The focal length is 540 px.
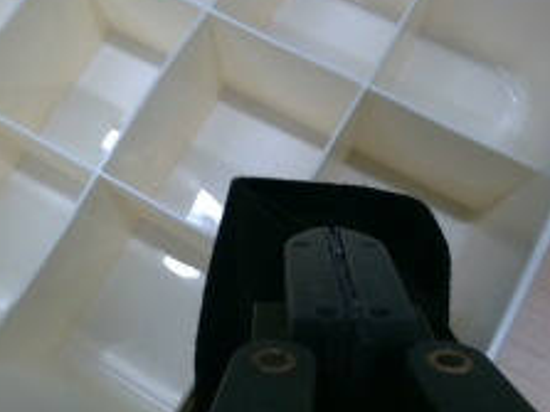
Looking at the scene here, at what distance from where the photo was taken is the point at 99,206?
0.555 feet

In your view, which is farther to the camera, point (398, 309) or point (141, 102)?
point (141, 102)

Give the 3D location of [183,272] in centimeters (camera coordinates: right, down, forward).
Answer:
(-3.4, 2.5, 19.8)

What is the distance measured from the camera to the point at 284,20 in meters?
0.228

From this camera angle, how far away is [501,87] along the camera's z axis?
8.39 inches

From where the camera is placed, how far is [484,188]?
180 mm

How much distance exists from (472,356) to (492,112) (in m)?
0.160

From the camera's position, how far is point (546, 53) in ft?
0.642

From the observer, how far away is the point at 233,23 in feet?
0.571

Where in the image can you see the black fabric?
(250, 272)

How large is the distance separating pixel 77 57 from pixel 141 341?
0.116 meters

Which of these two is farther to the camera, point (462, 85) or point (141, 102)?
point (462, 85)

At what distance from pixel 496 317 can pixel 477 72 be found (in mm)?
126

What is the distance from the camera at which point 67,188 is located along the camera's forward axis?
210 millimetres

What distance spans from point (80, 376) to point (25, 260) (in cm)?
5.0

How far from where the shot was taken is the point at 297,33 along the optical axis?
22.6cm

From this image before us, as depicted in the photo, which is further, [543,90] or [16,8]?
[543,90]

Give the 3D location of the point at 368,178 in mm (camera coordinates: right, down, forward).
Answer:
(36, -10, 206)
